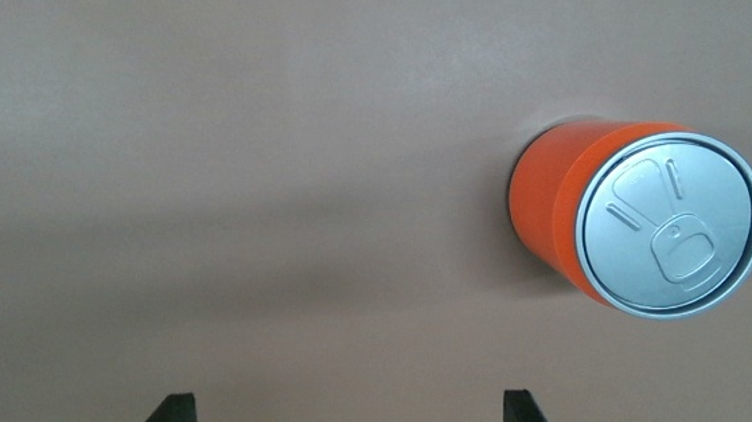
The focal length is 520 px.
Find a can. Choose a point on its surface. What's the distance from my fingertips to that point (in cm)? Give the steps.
Where the fingertips would meet: pixel (351, 398), depth ≈ 16.4 cm
Can: pixel (646, 213), depth ≈ 44.4 cm
Forward = object depth - fingertip depth = 44.4 - 16.4 = 28.0 cm
Right of the fingertips ≈ 23.4 cm
Down from the fingertips ≈ -5.6 cm
Distance = sqrt(forward^2 + right^2 + down^2) = sqrt(28.0^2 + 23.4^2 + (-5.6)^2) = 36.9 cm
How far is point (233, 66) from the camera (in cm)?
60.7
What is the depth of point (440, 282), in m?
0.653
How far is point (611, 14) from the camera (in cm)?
59.9
